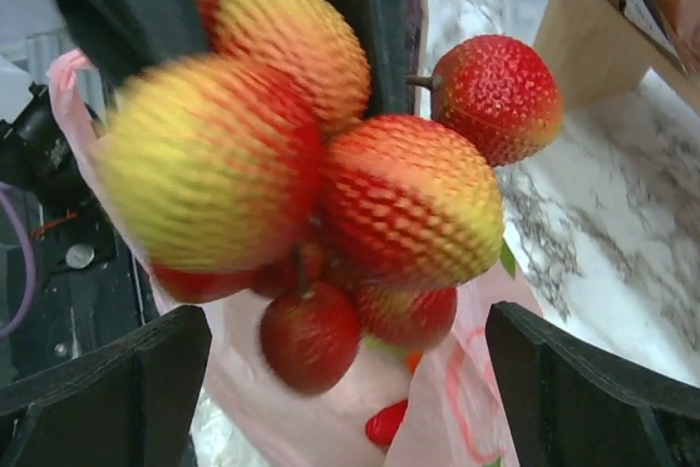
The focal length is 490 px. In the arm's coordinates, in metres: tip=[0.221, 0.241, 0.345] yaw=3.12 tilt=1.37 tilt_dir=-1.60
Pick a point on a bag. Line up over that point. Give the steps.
Bag: pixel (328, 450)
Spot straight below the gripper: (348, 315)
Offset right in the picture ≈ -0.026 m
Offset up in the picture ≈ -0.003 m
Picture right, in the arm's axes = (cos(yaw), sin(yaw)) = (cos(3.12), sin(3.12)) = (-1.000, 0.022)
Picture up, in the arm's axes = (-sin(yaw), cos(yaw)) = (-0.022, -1.000)
Move = offset right · picture right + offset up · picture up = -0.026 · (-1.000, 0.022) + (-0.003) · (-0.022, -1.000) = (0.026, 0.002) m
Goal = tip + move = (0.221, 0.241) + (0.026, 0.002) = (0.247, 0.243) m
Length of the move = √(0.026² + 0.002²) = 0.026 m
Lined up before moving (within 0.02 m)? 0.026 ≥ 0.02, so no
